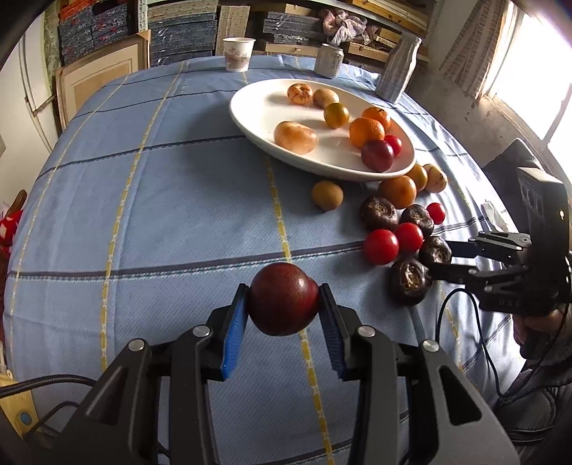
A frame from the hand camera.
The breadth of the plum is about 3.7 centimeters.
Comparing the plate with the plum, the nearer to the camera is the plum.
